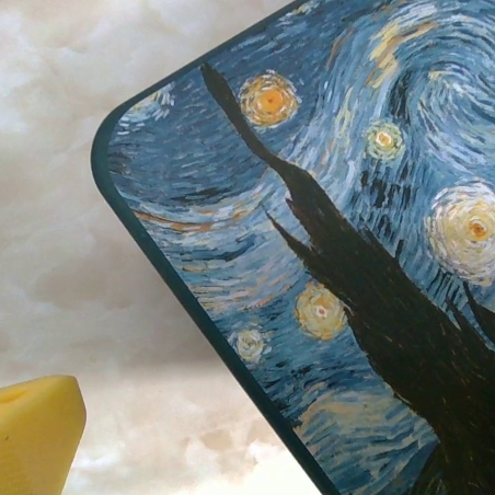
How far are the tips of the gripper jaws from the box at <423, 197>?
(A) 5.3 centimeters
(B) 2.7 centimeters

(A)

